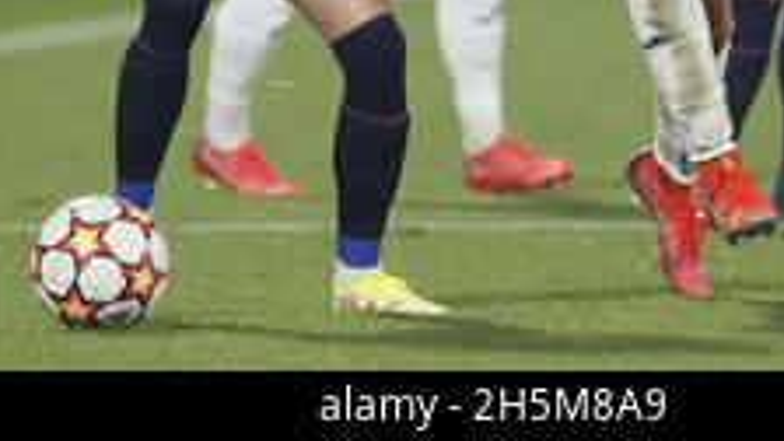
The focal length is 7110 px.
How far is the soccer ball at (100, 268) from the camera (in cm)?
1538.3
